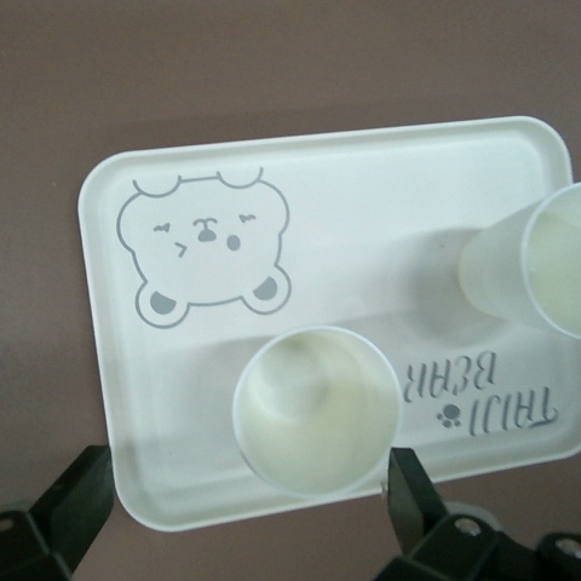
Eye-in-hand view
Going by the photo, to move the tray @ (223, 247) to where the round white cup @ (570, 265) is, would you go right or left?
A) right
B) left
A
Is the gripper's fingertip position past the round white cup after moving 80 millimetres forward?
A) No
B) Yes
A
Does a 180 millimetres forward stroke of the gripper carry the fingertips past the tray @ (223, 247)?
A) Yes
B) No
A
